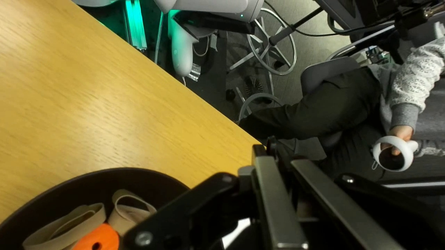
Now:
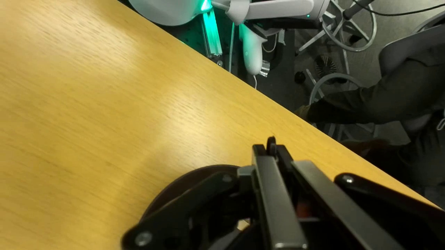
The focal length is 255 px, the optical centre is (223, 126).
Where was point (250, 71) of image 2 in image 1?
[178, 72]
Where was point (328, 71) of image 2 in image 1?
[255, 91]
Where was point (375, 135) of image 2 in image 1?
[296, 152]
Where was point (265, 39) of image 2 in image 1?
[196, 40]
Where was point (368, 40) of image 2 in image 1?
[290, 66]
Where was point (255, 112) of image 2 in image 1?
[182, 110]
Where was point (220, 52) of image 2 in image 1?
[144, 47]
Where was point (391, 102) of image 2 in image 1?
[311, 119]
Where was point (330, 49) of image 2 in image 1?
[258, 72]
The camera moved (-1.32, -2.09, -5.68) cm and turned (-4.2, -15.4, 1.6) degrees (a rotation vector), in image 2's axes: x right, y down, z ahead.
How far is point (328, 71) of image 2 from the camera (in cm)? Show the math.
Same point in image 1: (255, 91)
Lens distortion: small
Corrected for the turn = (255, 91) rotated by (4.2, 15.4, -1.6) degrees = (329, 66)
Disparity in y = 66 - 71 = -5 px, too small to triangulate
Depth by eye ≈ 178.7 cm
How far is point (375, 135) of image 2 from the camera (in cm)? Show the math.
Same point in image 1: (296, 152)
Lens distortion: small
Corrected for the turn = (296, 152) rotated by (4.2, 15.4, -1.6) degrees = (378, 132)
Disparity in x = 378 - 375 = 3 px, too small to triangulate
Depth by eye ≈ 153.2 cm
